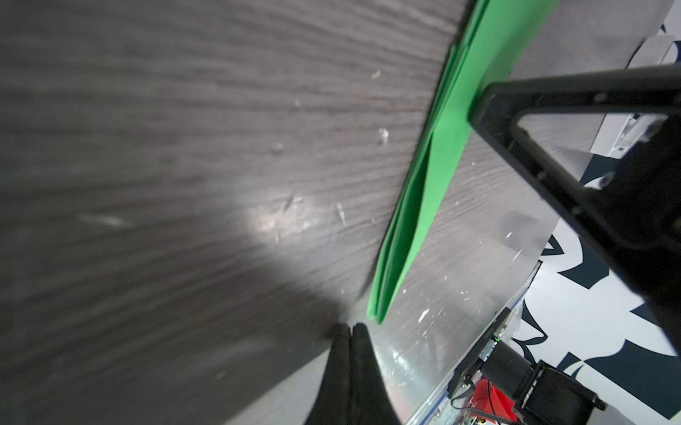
**Relative to the camera, is the surface at (293, 219) farther off than the surface at (425, 231)?
(A) Yes (B) No**
(B)

**Range to the surface at (398, 386)?
(A) 0.186 meters (B) 0.122 meters**
(A)

**Distance of the surface at (199, 352) from the lens?
(A) 0.057 meters (B) 0.030 meters**
(A)

**From the camera's point of view, which is nearer: the surface at (186, 396) or the surface at (344, 299)?
(A) the surface at (186, 396) (B) the surface at (344, 299)**
(A)

**How far back from the lens is the surface at (512, 118)?
(A) 0.047 meters (B) 0.084 meters (C) 0.274 meters (D) 0.152 meters**
(B)

**how far away is the surface at (199, 352) from the surface at (512, 118)
(A) 0.116 meters (B) 0.065 meters**
(A)

